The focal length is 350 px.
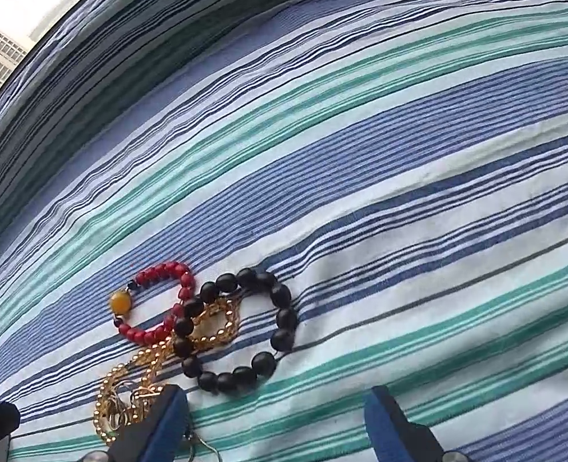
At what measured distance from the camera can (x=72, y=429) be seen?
8.37 inches

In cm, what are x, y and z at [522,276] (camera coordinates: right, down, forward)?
(11.3, 1.6, 13.7)

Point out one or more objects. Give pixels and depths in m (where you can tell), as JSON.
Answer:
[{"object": "black bead bracelet", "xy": [240, 330]}, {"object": "striped bedsheet", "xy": [480, 198], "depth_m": 0.162}]

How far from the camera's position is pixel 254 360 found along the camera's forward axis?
17.0cm

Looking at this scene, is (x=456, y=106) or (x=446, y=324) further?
(x=456, y=106)

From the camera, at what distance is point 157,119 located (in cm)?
32.1

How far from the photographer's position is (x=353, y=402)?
0.478 feet

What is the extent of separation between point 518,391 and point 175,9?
420mm

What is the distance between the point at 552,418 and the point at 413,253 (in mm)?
106

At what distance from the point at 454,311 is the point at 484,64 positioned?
0.575 ft

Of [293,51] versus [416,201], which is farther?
[293,51]

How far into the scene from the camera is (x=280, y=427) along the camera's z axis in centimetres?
15.2

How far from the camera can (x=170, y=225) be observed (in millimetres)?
248

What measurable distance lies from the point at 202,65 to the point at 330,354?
0.308m

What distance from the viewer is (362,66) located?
0.777 ft

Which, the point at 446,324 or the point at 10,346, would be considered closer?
the point at 446,324

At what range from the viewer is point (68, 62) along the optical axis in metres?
0.315

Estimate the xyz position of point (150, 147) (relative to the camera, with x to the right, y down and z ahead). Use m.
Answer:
(-0.122, -0.081, 0.305)
